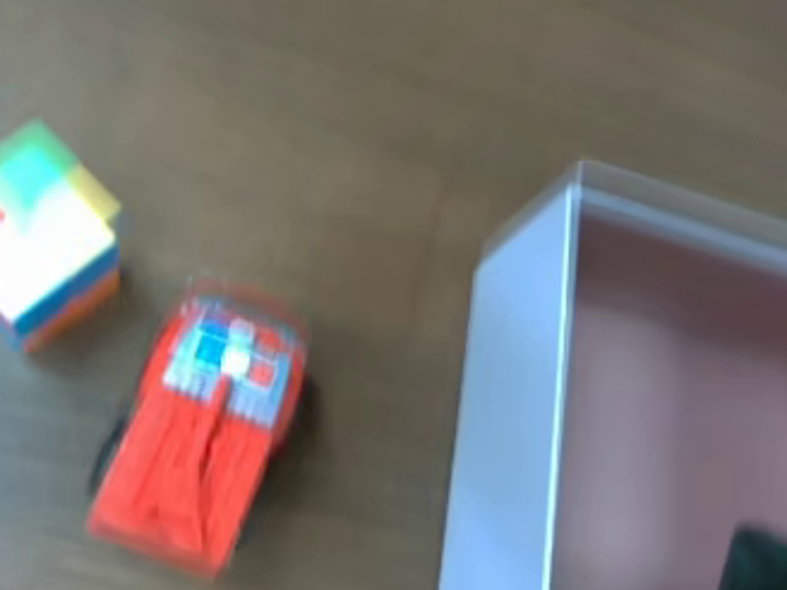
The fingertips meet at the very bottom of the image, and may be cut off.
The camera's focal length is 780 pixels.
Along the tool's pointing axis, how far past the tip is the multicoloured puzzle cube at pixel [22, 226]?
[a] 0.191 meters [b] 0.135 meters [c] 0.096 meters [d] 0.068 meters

[a]

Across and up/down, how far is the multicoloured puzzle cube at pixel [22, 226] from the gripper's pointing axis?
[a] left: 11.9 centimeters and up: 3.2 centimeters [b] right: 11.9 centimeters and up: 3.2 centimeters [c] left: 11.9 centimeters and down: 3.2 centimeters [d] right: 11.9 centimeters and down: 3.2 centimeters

[c]

